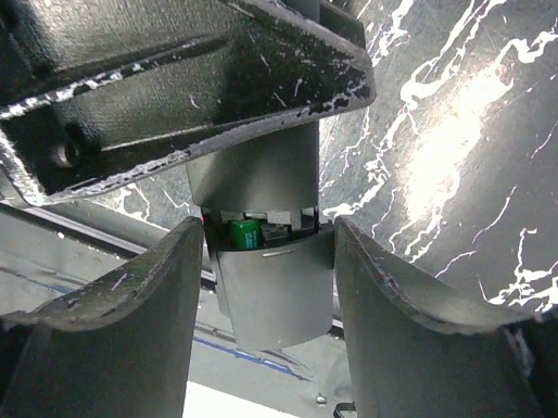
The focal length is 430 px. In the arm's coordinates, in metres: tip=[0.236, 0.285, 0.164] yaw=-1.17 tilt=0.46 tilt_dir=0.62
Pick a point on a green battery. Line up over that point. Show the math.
Green battery: at (244, 231)
Where the gripper would land: (269, 229)
Offset right in the image ≈ -0.006 m
Offset up in the image ≈ 0.010 m
Image right, in the arm's axes = (cos(yaw), sin(yaw)) = (cos(-1.17), sin(-1.17)) = (0.390, -0.921)
Image up, in the arm's axes = (-sin(yaw), cos(yaw)) = (0.921, 0.390)
Move = offset right × image right + offset up × image up = -0.006 × (0.390, -0.921) + 0.010 × (0.921, 0.390) = (0.007, 0.009) m
Target = tip + move = (0.236, 0.285) + (0.007, 0.009) = (0.243, 0.294) m
Distance to move = √(0.007² + 0.009²) = 0.011 m
Lined up to begin with (within 0.02 m)? 0.011 < 0.02, so yes
